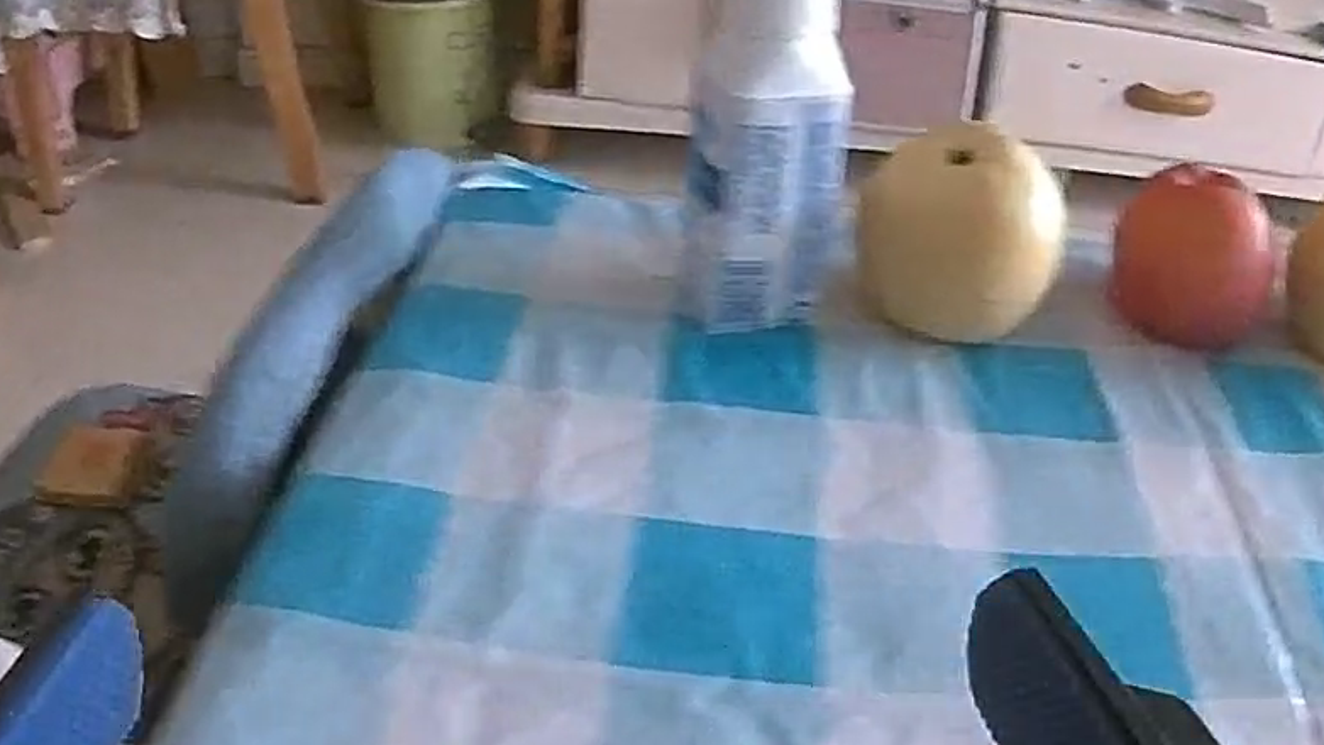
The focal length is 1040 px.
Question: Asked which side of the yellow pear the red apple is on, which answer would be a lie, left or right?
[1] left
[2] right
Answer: 1

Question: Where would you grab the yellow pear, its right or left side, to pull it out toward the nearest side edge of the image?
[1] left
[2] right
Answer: 2

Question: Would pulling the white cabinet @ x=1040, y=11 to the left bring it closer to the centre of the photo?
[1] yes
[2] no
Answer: 1

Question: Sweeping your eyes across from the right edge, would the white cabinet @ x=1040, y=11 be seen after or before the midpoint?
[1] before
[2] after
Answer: 1

